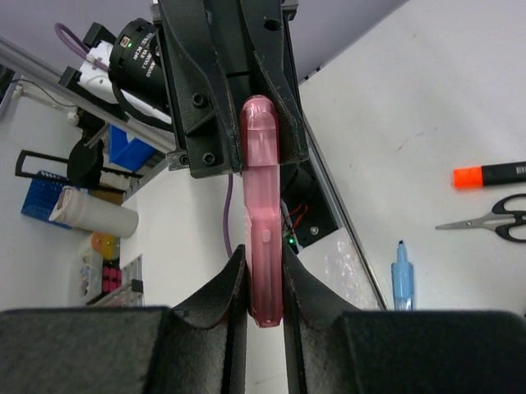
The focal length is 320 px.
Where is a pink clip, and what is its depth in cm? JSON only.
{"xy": [263, 193], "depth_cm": 11.0}
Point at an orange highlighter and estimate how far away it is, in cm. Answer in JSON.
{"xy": [493, 174], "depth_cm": 39.1}
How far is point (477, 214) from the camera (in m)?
0.400
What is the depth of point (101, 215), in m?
0.788
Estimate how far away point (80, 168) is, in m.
1.765
